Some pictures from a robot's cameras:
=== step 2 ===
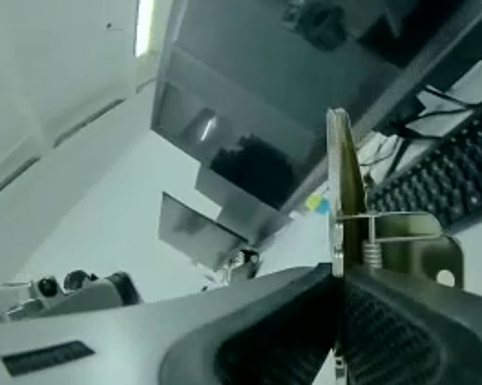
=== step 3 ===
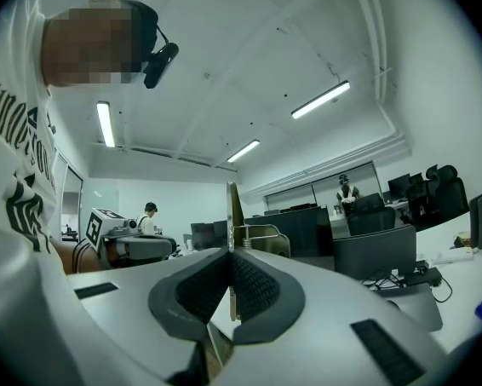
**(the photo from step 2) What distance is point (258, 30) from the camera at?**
roughly 32.8 cm

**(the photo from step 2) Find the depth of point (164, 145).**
roughly 414.9 cm

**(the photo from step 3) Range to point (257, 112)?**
roughly 273.2 cm

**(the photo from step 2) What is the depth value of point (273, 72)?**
roughly 36.9 cm

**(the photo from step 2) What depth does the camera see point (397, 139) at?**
roughly 47.0 cm

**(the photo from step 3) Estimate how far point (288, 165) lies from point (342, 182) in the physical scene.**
roughly 187.5 cm

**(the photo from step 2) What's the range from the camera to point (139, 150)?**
roughly 401.7 cm

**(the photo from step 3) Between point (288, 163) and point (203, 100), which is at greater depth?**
point (288, 163)

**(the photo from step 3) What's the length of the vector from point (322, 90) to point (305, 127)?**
roughly 128.1 cm

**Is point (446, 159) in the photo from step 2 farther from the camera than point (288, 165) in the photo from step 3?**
no

